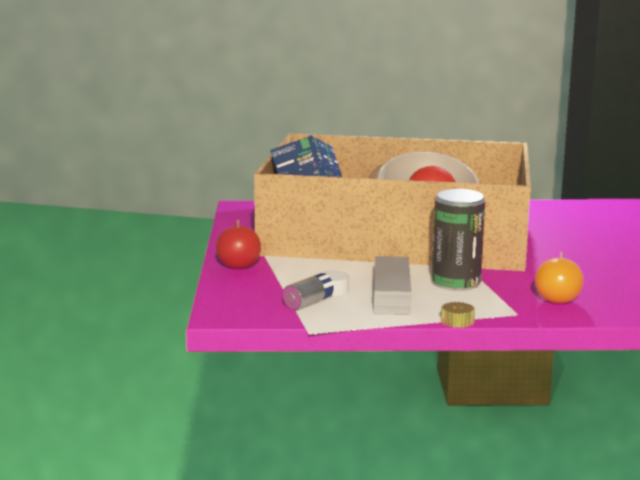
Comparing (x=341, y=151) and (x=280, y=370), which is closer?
(x=341, y=151)

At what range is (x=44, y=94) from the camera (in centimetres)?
462.5

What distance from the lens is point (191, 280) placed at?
390.0 cm

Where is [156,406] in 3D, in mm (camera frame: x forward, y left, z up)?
(2971, 446, -454)

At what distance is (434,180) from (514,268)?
164 millimetres

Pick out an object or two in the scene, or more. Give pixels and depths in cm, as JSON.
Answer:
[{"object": "gear", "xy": [457, 314], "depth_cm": 130.8}, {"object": "battery", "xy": [308, 291], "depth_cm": 135.6}]

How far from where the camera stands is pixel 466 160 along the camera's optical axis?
5.665 feet

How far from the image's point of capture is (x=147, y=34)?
4.425 meters

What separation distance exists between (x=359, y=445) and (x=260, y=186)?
1.394m

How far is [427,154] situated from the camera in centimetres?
163.8

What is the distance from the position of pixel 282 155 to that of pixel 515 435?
150.1 centimetres

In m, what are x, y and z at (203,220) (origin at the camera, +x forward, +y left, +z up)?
(4.581, 0.490, 0.082)

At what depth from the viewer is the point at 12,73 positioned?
463.3 centimetres

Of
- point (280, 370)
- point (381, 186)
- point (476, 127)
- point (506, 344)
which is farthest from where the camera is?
point (476, 127)

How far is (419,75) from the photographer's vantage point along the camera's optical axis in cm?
419.4

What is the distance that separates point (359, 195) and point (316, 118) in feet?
9.442

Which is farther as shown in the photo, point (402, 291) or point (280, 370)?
point (280, 370)

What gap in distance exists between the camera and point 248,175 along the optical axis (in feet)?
14.771
